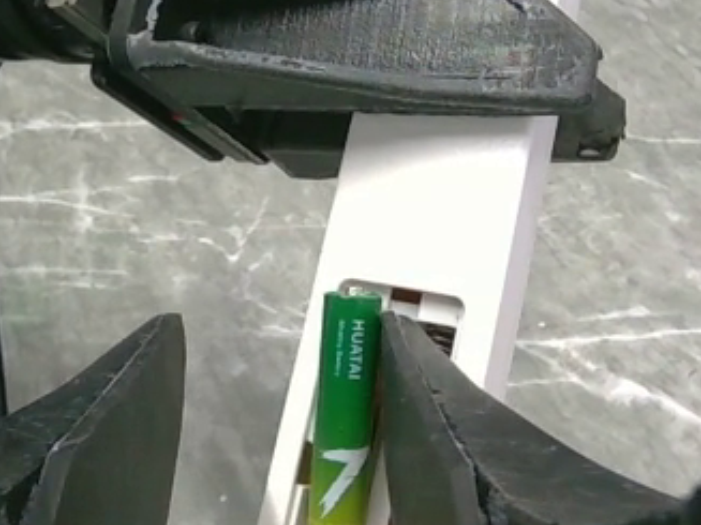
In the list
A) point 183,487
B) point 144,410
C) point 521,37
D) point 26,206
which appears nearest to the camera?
point 144,410

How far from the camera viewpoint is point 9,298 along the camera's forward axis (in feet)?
1.343

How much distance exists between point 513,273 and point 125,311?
11.48 inches

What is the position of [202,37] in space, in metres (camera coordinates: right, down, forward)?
(-0.029, -0.044, 0.162)

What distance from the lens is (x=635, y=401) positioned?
37.6 centimetres

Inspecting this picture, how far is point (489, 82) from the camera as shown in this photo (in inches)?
5.66

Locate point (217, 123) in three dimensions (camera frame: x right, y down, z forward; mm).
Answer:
(-29, -31, 183)

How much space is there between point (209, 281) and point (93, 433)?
0.326m

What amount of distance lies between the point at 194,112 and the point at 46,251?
28.0 cm

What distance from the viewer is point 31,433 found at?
0.091 meters

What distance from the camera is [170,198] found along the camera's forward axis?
17.66 inches

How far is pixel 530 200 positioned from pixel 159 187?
33.3 cm

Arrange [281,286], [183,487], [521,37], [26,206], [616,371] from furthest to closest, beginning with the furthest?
[26,206]
[281,286]
[616,371]
[183,487]
[521,37]

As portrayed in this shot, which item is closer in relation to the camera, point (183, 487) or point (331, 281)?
point (331, 281)

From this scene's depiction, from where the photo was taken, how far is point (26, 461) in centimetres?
8.2

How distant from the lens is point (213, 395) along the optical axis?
37.7cm

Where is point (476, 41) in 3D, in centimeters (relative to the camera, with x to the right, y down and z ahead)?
(2.2, -3.9, 14.7)

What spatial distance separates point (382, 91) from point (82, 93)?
0.398 m

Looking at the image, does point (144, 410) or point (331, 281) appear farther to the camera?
point (331, 281)

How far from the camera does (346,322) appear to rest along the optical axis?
14.5 centimetres

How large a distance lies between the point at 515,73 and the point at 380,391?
0.192 feet

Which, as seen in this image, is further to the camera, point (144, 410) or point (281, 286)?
point (281, 286)

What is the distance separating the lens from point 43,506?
75 mm
